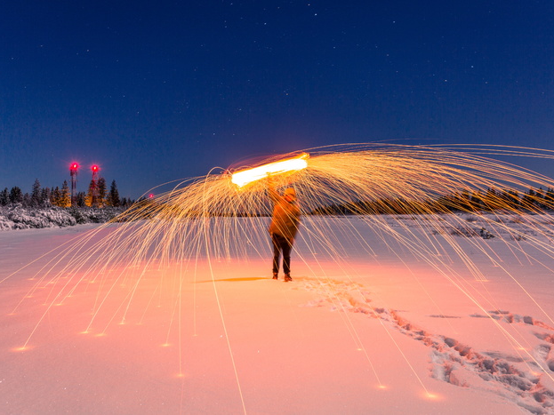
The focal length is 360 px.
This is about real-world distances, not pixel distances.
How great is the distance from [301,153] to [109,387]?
8.03ft

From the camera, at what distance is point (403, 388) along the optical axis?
1.98 metres

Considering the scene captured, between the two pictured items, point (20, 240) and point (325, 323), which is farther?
point (20, 240)

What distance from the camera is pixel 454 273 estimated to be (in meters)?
5.84

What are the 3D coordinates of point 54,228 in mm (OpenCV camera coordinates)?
(-10259, 989, 16972)

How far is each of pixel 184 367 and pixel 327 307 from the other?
1.76 m

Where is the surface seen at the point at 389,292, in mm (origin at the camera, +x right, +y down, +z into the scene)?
(1384, 1045, 4365)

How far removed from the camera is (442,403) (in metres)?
1.83

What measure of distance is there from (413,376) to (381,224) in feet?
7.57

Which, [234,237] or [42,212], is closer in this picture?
[234,237]

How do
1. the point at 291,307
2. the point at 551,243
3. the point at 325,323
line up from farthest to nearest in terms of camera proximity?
the point at 551,243, the point at 291,307, the point at 325,323

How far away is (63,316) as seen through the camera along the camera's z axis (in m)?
3.35

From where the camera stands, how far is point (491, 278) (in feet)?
17.3

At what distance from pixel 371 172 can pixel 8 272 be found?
572 centimetres

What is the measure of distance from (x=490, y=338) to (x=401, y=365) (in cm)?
99

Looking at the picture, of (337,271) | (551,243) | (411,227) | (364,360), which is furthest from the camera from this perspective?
(411,227)

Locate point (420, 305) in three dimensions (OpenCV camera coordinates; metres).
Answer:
(1.51, 1.03, 3.74)

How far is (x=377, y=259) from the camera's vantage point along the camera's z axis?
7829 mm

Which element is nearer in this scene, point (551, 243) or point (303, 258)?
point (303, 258)

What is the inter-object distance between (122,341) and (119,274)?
3384mm

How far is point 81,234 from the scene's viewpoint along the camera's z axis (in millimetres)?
14238

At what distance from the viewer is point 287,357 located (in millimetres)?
2409

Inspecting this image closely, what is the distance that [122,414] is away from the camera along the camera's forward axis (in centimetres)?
175
